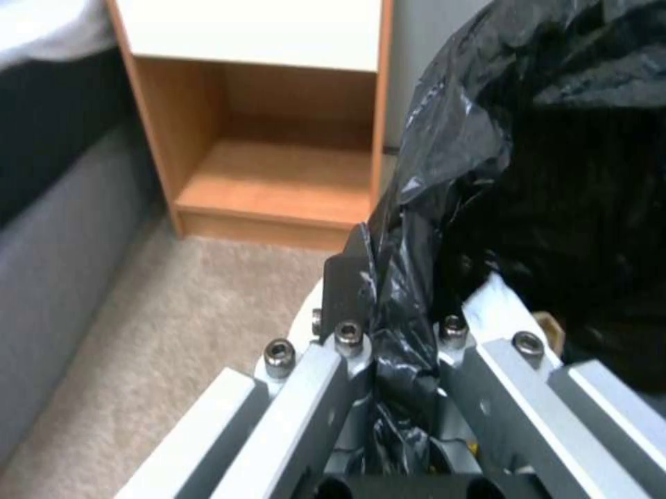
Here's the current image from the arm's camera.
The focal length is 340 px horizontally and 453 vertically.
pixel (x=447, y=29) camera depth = 68.9 centimeters
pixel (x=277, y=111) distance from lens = 81.6 centimeters
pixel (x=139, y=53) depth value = 48.6 centimeters
